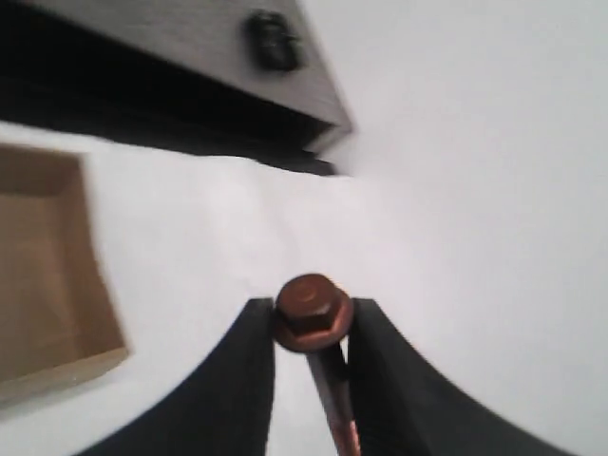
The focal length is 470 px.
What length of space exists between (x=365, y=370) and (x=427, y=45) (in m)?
0.710

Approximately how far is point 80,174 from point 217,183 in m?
0.197

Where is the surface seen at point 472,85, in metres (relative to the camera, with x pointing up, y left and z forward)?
(0.176, -0.242, 0.682)

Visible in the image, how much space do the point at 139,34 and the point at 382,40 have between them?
0.425 m

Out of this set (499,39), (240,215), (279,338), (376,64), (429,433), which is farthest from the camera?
(376,64)

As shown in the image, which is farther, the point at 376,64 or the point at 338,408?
the point at 376,64

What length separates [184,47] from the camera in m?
0.523

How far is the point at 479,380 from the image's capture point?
0.686 metres

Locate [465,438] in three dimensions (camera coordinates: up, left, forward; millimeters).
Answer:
(-30, -21, 62)

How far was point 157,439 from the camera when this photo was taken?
2.44 inches

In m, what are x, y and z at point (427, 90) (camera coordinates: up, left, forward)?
(0.179, -0.187, 0.719)

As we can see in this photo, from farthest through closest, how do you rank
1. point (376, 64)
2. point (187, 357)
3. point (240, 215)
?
point (376, 64) → point (240, 215) → point (187, 357)

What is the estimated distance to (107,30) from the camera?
17.01 inches

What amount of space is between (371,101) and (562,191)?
31.4 centimetres

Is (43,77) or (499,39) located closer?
(43,77)

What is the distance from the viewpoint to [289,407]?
0.447 metres

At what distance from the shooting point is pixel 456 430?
0.064m

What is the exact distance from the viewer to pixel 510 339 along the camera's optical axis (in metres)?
0.660

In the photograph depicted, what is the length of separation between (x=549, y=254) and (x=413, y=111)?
28.2cm

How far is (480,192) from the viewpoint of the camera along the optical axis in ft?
2.218

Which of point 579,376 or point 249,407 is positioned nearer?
point 249,407

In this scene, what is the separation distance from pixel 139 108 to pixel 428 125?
42.3cm

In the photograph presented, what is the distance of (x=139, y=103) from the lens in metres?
0.508
